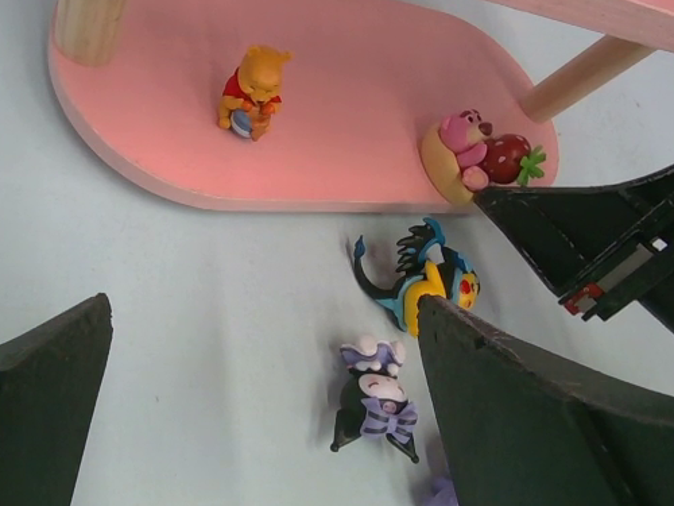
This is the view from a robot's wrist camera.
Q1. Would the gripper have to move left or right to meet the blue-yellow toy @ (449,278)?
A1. right

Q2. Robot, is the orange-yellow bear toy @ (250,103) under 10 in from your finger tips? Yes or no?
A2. Yes.

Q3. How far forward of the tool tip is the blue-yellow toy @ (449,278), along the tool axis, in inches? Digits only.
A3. 4.0

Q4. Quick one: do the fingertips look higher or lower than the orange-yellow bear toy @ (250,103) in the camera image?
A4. Lower.

